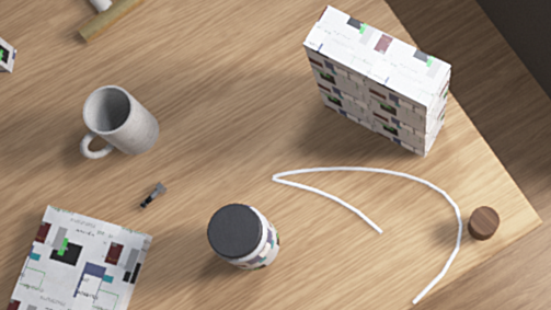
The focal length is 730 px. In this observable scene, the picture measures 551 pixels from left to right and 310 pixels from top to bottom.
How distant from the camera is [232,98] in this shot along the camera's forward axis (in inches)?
44.36

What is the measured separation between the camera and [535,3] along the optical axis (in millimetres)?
1492

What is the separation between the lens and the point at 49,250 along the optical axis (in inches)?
42.80

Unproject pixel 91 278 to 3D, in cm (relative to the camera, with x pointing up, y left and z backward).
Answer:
(-17.3, 25.6, -106.5)

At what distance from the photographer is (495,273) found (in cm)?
163.1

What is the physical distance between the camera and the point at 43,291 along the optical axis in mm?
1072

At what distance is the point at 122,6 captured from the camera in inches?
46.22

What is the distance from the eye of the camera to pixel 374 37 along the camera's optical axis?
866mm

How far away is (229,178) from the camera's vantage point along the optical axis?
1.09 metres

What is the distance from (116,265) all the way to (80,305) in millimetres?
71

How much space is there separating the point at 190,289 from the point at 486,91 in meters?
1.00

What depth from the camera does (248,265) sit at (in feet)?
3.26

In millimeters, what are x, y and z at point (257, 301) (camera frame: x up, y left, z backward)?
(-205, 24, -1038)

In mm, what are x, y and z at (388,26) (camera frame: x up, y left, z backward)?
(196, -173, -1112)
